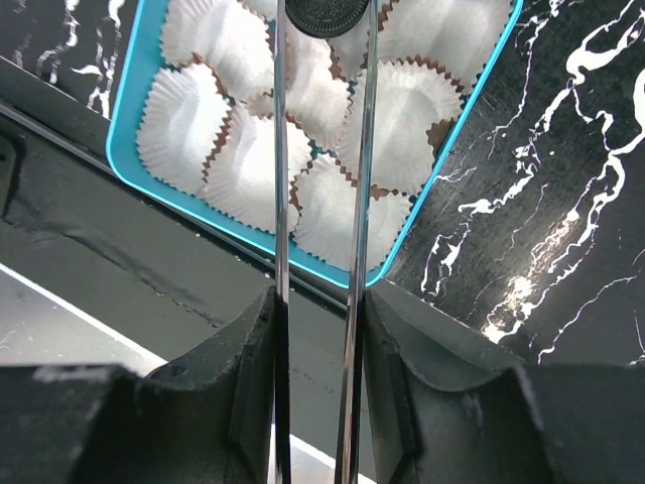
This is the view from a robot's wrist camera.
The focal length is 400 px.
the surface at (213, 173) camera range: 25.6 centimetres
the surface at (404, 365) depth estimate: 7.9 centimetres
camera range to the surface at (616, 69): 22.7 centimetres
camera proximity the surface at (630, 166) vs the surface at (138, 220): The surface at (630, 166)
